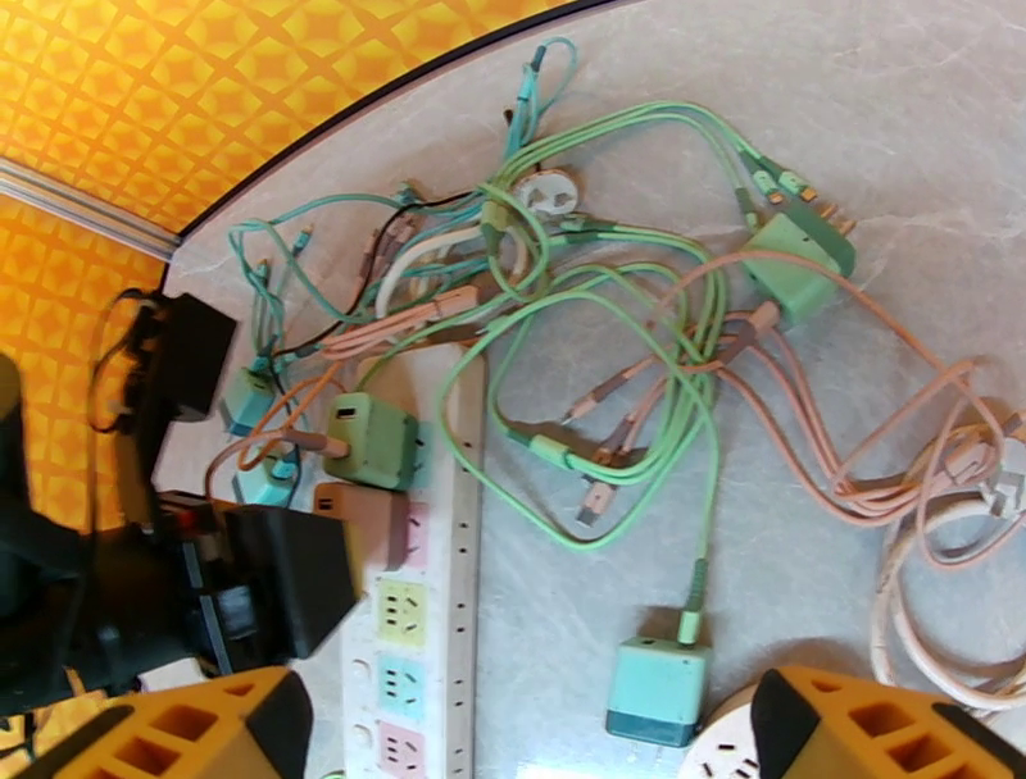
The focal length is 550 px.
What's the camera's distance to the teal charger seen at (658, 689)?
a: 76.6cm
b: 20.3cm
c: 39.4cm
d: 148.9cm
b
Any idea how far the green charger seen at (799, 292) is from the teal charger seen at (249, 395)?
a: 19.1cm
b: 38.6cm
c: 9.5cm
b
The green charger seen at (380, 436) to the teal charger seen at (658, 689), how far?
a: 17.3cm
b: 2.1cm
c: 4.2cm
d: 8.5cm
a
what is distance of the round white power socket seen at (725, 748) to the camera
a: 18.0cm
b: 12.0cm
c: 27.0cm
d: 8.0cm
a
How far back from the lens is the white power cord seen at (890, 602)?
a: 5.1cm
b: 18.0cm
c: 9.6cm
b
